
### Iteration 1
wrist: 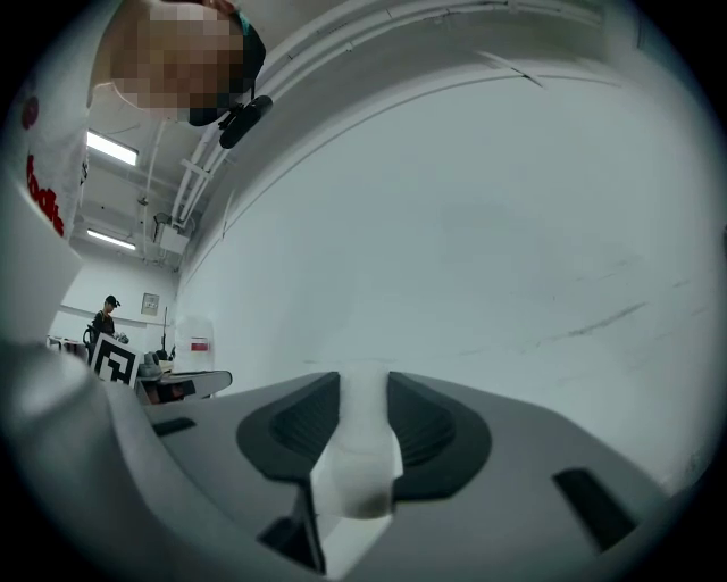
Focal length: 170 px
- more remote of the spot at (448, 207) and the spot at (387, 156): The spot at (387, 156)
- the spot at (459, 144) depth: 0.402 meters
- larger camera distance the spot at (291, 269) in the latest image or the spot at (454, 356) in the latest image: The spot at (291, 269) in the latest image

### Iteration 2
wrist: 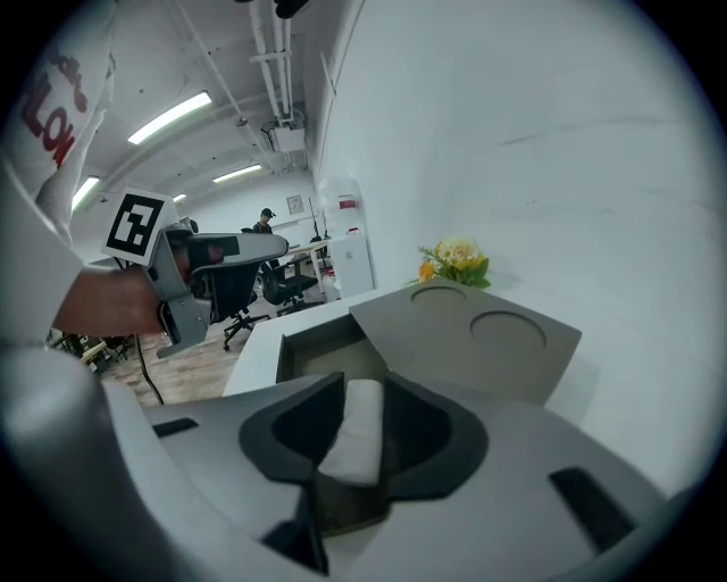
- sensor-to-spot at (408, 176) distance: 0.573 meters
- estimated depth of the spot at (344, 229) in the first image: 0.549 meters
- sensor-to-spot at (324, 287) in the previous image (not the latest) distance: 0.543 meters
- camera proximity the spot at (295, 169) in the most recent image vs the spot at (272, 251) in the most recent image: The spot at (272, 251) in the most recent image
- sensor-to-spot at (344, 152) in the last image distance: 1.166 meters
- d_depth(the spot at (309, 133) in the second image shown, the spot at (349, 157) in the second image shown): 1.431 meters
